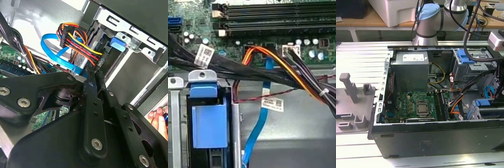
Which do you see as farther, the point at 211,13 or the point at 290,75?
the point at 211,13

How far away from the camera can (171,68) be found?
30.4 centimetres

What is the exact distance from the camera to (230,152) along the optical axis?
182mm

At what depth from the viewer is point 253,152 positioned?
0.33 meters

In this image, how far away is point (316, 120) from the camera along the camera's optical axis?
0.34 m

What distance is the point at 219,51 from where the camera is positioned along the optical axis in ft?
1.02

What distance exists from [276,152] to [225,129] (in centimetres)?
17.6

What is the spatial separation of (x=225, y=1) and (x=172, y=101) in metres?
0.18

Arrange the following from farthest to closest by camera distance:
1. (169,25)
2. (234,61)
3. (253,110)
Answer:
(253,110) > (169,25) > (234,61)

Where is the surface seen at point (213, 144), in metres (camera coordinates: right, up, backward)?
(-0.024, -0.037, -0.170)

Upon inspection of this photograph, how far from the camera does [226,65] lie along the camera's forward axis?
244 mm

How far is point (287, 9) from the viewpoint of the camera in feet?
1.02

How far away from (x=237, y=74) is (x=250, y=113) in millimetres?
90

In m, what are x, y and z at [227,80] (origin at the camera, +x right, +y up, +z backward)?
(-0.025, 0.003, -0.287)

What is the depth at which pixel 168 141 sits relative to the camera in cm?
31.4

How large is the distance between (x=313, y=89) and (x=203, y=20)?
0.454 feet

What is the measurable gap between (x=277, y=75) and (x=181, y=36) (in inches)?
4.55

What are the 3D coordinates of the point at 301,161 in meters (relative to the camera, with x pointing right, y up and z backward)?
(0.057, -0.090, -0.336)

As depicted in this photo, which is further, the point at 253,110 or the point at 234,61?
the point at 253,110

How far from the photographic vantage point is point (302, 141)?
33.7 cm

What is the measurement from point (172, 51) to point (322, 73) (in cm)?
17.0

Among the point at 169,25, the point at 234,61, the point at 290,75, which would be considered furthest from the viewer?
the point at 169,25
